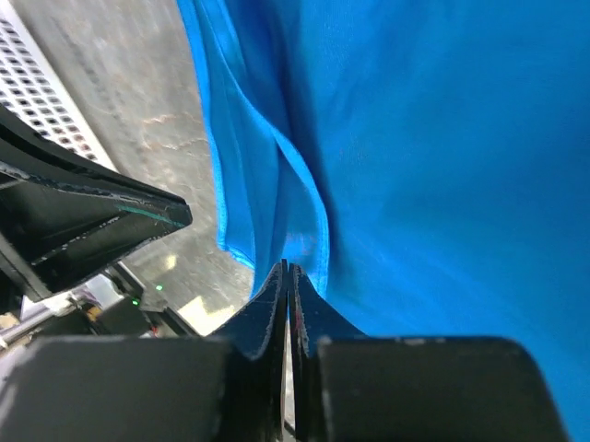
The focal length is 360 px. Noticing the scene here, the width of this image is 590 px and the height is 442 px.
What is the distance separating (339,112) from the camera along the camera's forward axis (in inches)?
6.37

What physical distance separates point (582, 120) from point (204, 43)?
0.17m

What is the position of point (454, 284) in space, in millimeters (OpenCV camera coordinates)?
(73, 28, 164)

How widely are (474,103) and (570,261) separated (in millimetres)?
66

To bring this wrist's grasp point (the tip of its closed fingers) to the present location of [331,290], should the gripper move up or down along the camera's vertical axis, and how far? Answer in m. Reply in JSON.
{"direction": "down", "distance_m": 0.022}

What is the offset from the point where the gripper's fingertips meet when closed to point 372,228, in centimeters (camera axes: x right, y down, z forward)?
(4.2, -1.7, 3.1)

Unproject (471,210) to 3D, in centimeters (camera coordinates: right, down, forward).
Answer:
(7.1, -0.5, 14.3)

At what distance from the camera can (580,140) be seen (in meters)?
0.11

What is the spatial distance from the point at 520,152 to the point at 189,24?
16.6 centimetres

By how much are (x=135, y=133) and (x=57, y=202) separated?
158 mm

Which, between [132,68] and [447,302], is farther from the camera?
[132,68]

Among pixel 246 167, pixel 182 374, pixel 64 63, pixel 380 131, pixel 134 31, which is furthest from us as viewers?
pixel 64 63

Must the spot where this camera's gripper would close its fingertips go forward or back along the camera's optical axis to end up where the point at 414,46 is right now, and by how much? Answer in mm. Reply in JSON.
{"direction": "back", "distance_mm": 21}

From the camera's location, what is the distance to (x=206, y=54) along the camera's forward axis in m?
0.19

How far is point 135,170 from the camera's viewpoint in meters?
0.34

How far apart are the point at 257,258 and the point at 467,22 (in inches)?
6.62

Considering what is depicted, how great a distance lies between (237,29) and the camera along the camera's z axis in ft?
0.54

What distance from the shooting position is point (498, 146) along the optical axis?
126 millimetres

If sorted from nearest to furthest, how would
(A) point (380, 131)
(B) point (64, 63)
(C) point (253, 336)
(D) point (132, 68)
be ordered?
(C) point (253, 336), (A) point (380, 131), (D) point (132, 68), (B) point (64, 63)

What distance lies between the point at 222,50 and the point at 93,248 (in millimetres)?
121

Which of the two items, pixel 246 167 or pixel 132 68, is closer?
pixel 246 167

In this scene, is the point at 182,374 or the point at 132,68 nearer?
the point at 182,374

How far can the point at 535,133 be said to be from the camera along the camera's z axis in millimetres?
117

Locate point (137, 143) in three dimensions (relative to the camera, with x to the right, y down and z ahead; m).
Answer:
(-0.136, -0.069, 0.313)

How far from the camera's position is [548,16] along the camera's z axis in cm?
10.2

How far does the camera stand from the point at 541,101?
11.2 cm

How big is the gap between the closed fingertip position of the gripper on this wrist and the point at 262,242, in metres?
0.09
